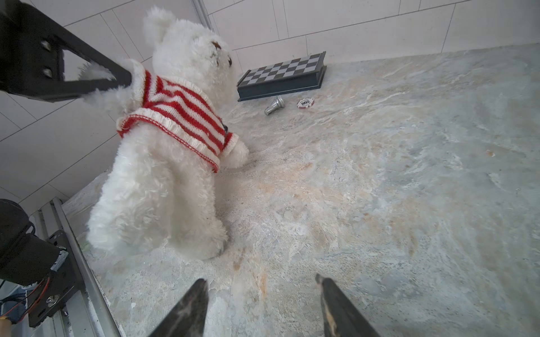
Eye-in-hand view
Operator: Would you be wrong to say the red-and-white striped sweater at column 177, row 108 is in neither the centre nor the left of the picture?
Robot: yes
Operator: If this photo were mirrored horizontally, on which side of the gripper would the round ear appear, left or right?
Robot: right
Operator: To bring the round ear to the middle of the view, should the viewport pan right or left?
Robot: left
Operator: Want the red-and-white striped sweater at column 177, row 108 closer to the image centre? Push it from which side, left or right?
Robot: left
